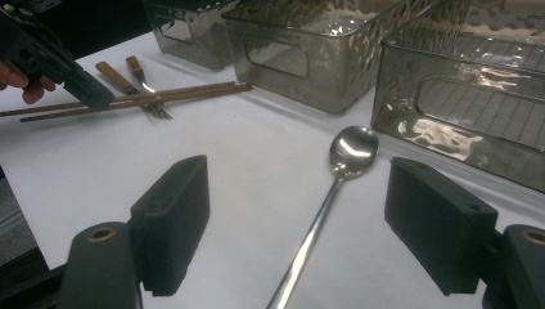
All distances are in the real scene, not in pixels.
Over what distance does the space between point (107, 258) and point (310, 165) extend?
0.18m

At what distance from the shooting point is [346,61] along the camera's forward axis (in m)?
0.23

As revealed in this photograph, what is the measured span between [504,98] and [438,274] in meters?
0.14

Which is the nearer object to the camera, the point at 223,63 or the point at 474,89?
the point at 474,89

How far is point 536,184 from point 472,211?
165mm

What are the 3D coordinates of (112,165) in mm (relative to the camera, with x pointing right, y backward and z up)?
(-146, -254, -10)

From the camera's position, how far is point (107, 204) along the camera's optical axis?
221 millimetres

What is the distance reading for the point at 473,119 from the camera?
0.18 metres

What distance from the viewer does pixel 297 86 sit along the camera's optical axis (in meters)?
0.28

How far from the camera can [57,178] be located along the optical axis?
250 millimetres

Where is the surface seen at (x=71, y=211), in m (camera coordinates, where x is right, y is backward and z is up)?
(-0.158, -0.218, -0.045)

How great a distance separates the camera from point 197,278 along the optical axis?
16.7 centimetres

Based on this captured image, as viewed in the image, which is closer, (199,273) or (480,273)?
(480,273)

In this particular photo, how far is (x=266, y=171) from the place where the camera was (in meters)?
0.23

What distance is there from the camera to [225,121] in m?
0.29

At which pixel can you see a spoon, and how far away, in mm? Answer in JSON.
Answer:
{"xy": [341, 168], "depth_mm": 217}

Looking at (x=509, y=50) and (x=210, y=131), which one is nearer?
(x=210, y=131)

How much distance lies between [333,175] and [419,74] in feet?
0.30
